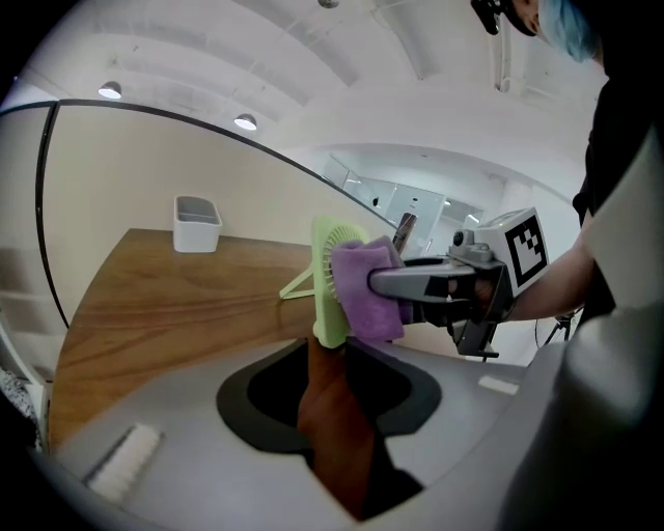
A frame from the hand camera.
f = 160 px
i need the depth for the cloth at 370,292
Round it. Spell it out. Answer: six inches
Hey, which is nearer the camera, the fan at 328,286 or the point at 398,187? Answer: the fan at 328,286
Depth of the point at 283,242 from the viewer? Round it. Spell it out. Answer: twenty-two inches
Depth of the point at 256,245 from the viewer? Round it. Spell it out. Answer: sixteen inches
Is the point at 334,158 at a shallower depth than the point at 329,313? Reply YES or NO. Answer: NO
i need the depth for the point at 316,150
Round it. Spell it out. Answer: one hundred twenty-four inches
